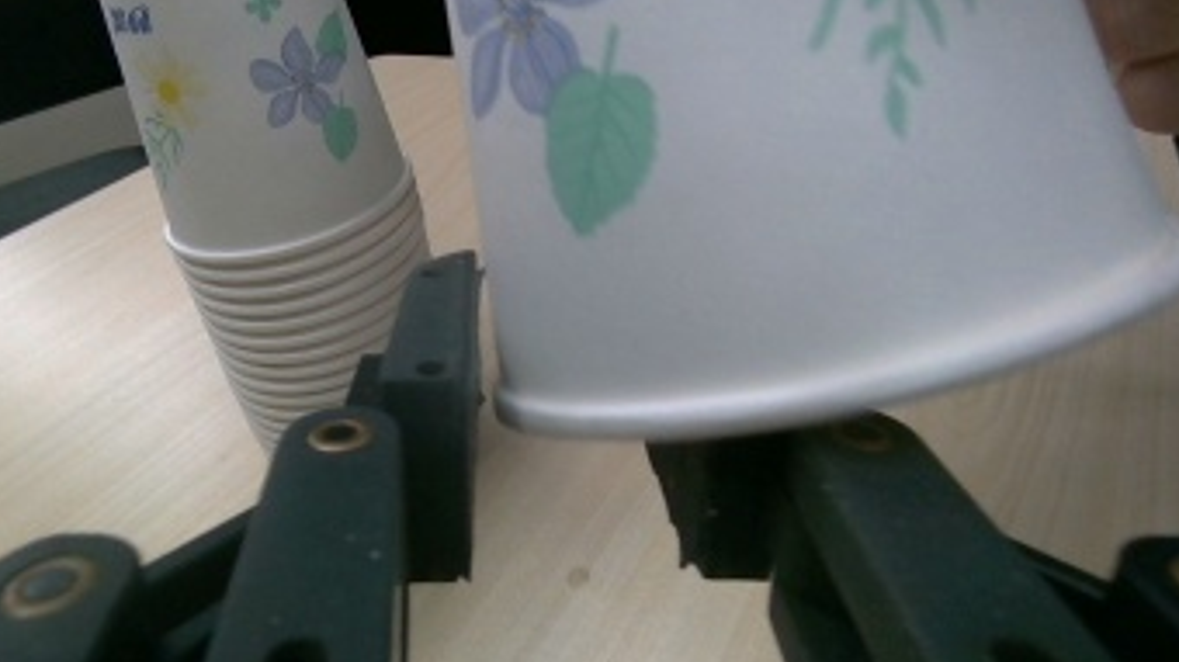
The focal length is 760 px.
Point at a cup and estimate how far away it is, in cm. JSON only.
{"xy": [820, 195], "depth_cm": 6.6}
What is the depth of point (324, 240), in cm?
19.3
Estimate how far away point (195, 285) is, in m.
0.207
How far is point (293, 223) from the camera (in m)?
0.190
